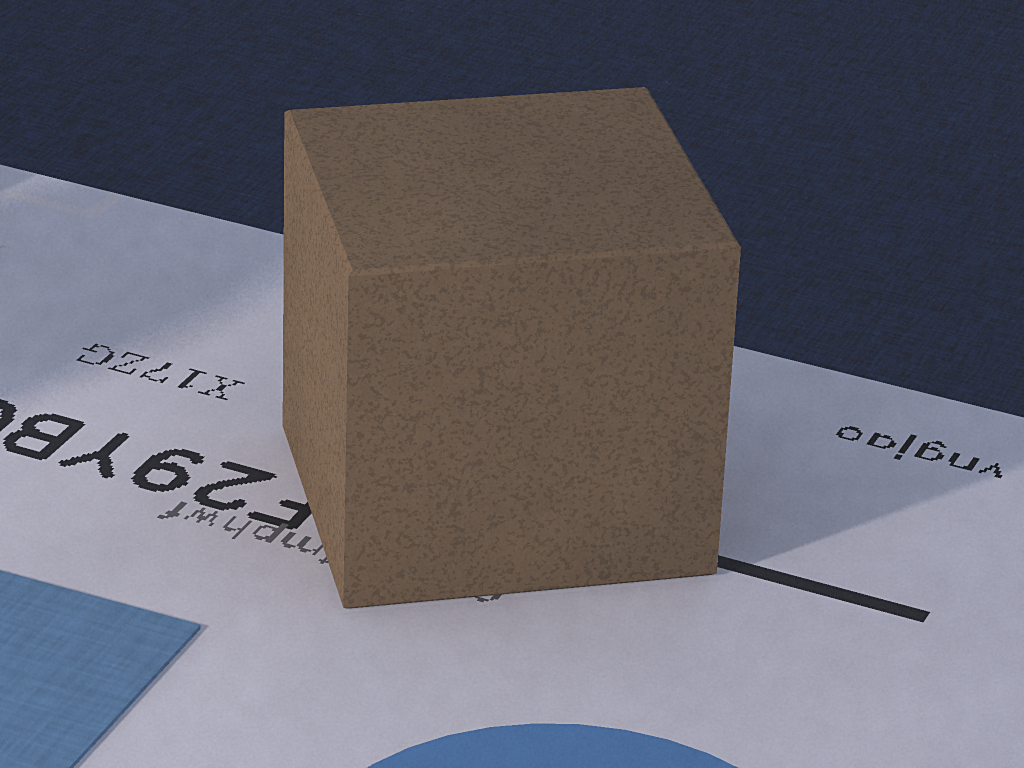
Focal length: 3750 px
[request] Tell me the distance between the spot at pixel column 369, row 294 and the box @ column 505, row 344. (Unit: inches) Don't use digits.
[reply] one inch
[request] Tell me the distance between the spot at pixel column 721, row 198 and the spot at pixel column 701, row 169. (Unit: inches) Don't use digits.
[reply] two inches
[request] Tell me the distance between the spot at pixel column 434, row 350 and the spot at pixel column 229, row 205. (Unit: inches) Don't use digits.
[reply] seventy-seven inches
